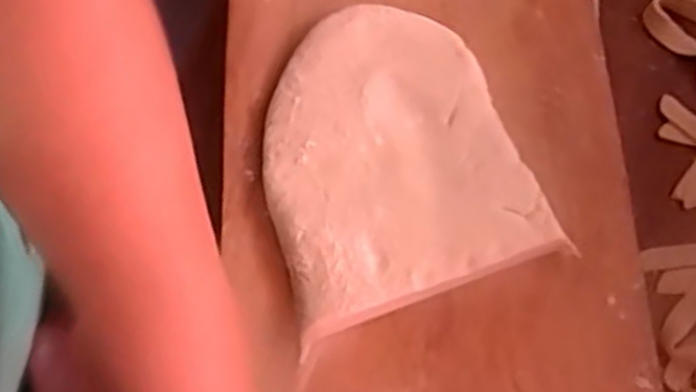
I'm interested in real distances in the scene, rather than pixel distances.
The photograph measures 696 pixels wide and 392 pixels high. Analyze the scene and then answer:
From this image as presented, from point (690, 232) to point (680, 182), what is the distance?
0.034m

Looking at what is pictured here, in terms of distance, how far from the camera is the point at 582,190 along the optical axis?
45.9 centimetres

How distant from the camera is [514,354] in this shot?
1.390ft

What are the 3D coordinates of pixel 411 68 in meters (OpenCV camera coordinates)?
(0.037, -0.074, 0.465)

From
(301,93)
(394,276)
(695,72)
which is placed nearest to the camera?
(394,276)

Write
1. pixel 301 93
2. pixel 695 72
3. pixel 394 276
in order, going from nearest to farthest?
pixel 394 276
pixel 301 93
pixel 695 72

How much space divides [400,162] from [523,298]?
100 mm

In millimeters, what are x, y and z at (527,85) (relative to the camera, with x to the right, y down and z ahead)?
(107, -66, 482)

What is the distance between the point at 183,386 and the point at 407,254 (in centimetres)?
17.2

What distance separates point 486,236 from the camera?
42.5 centimetres

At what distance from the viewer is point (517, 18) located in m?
0.498

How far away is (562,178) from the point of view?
46.3cm

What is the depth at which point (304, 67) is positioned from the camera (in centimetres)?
47.1

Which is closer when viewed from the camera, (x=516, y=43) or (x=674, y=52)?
(x=516, y=43)

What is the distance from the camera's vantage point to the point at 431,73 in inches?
18.30

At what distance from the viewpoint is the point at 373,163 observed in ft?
1.468

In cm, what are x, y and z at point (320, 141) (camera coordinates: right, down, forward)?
(-1.6, -3.0, 45.0)

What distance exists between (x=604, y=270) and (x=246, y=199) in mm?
203

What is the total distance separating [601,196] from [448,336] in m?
0.120

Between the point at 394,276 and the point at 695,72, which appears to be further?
the point at 695,72

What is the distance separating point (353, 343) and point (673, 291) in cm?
21.6

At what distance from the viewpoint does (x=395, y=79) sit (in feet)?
1.519

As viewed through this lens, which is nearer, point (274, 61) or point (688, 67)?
point (274, 61)
